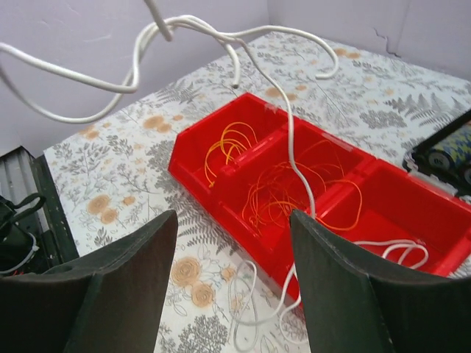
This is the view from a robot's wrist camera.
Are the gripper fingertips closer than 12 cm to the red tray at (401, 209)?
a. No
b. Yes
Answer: a
